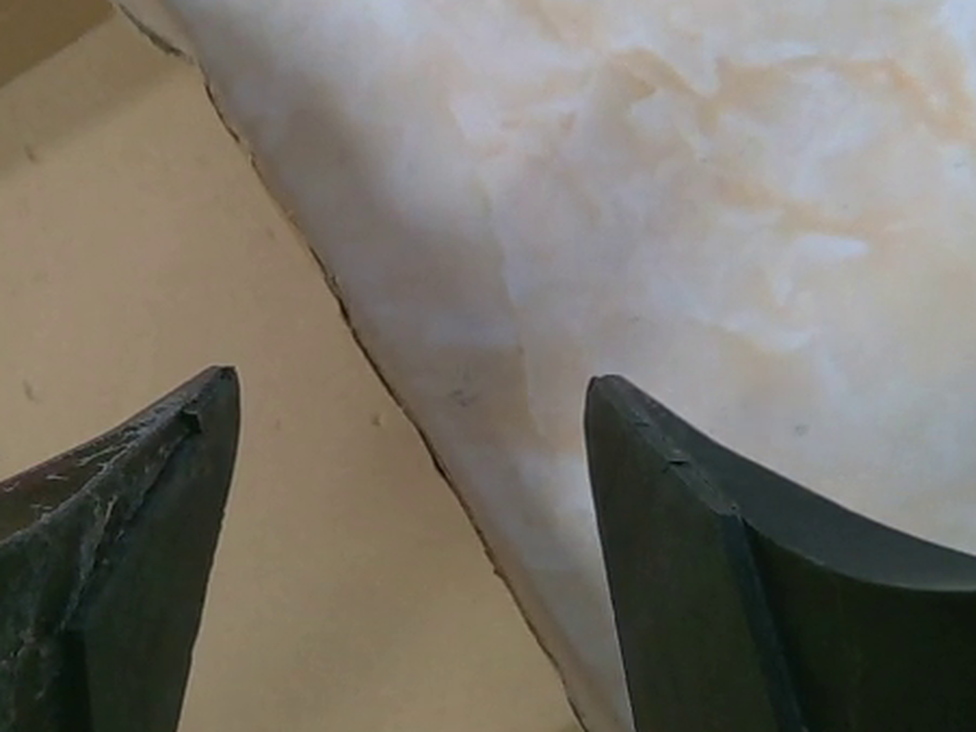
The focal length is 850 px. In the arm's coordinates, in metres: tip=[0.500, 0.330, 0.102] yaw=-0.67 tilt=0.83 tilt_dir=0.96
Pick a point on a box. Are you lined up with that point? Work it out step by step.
Box: pixel (7, 226)
Where the gripper would land if lowered vertically: (425, 339)
Gap right in the image ≈ -0.118 m
Gap up in the image ≈ 0.030 m
Image right, in the arm's axes = (cos(yaw), sin(yaw)) = (cos(-0.67), sin(-0.67)) = (0.784, -0.621)
Image up, in the arm's axes = (-sin(yaw), cos(yaw)) = (0.621, 0.784)
Move = gap right × image right + gap up × image up = -0.118 × (0.784, -0.621) + 0.030 × (0.621, 0.784) = (-0.074, 0.097) m
Target = tip + move = (0.500, 0.330) + (-0.074, 0.097) = (0.426, 0.427) m
Length of the move = √((-0.074)² + 0.097²) = 0.122 m
Lined up (within 0.02 m)? 0.122 ≥ 0.02, so no
